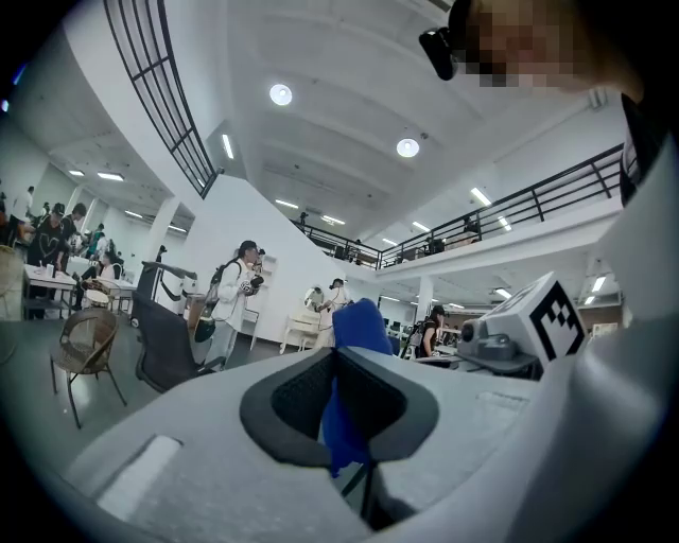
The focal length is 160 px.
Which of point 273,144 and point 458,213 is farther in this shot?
point 458,213

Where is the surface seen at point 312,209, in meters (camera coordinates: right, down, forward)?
(-1.459, -3.249, 8.193)

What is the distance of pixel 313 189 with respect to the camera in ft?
22.323

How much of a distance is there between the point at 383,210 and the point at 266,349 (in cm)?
690.8

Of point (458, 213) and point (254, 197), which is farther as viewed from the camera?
point (458, 213)

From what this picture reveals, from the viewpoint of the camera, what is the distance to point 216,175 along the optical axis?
11.071 ft

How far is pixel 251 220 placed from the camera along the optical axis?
3.458m

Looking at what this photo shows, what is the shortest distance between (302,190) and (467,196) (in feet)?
22.524

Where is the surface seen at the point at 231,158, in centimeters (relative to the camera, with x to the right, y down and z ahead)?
(-430.8, -446.3, 490.2)

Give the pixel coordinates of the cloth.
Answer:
(359, 325)

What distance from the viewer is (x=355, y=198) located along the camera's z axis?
6.888 m

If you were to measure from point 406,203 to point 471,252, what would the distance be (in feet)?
12.514

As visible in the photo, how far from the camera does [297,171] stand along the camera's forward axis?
5926mm

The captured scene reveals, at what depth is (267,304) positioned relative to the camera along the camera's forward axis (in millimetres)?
3294

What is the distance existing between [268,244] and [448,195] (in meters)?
6.178

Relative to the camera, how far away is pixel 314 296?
12.134ft

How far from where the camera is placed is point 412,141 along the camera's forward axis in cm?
292.0
